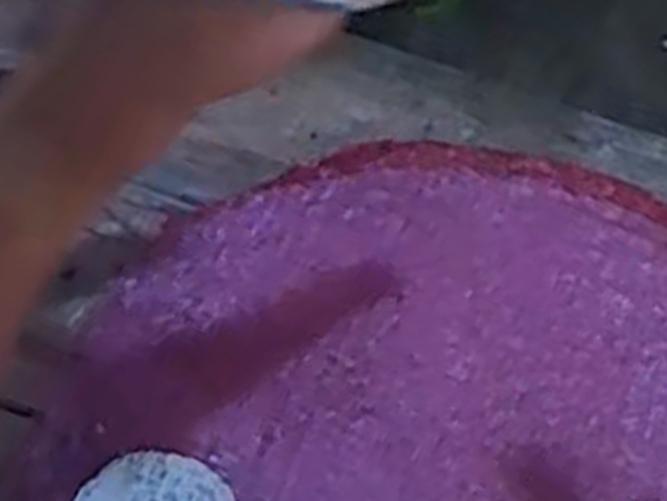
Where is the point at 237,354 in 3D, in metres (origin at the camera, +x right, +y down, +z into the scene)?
(-0.048, 0.053, 0.633)

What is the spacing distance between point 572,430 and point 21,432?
0.269 metres

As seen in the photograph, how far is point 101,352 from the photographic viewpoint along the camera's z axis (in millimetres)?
627

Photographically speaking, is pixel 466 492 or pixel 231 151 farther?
pixel 231 151

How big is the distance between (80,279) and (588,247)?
0.876 feet

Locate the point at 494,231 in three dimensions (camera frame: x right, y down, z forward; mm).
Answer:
(86, -10, 668)

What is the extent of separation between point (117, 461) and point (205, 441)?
4.2 centimetres

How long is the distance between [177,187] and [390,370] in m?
0.163

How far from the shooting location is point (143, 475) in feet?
1.950

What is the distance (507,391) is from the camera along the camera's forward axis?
2.043 ft

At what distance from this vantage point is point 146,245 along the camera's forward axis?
2.170 feet

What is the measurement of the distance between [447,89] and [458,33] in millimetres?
488

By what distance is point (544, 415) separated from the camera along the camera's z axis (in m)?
0.616

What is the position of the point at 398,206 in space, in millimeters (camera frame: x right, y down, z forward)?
(35, -24, 673)

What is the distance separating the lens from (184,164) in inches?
27.47

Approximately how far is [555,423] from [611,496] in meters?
0.045

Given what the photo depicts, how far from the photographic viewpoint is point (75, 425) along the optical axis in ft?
1.997

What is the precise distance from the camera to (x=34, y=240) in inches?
15.27

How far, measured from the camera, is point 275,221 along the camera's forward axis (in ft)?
2.189

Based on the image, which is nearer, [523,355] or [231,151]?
[523,355]
